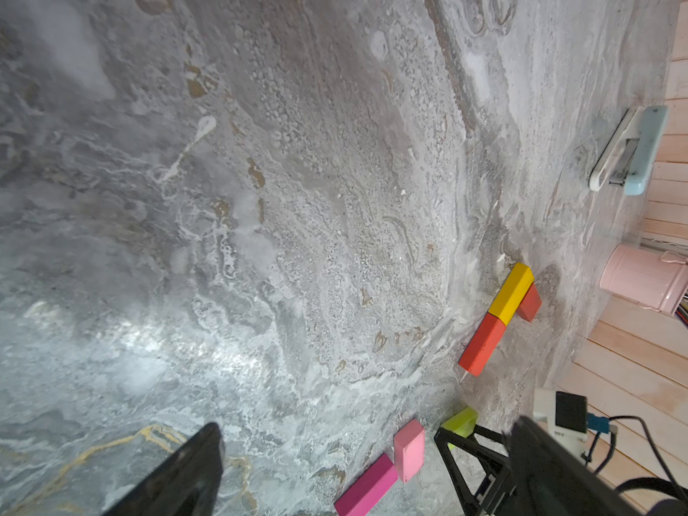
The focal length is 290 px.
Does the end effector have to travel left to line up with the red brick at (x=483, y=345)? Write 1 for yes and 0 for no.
0
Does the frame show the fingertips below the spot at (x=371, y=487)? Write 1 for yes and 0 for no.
0
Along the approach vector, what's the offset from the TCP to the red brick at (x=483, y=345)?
6.6 in
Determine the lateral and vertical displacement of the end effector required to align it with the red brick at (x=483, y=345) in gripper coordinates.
right by 4.7 in; down by 4.5 in
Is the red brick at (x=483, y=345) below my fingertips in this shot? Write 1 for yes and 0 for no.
0
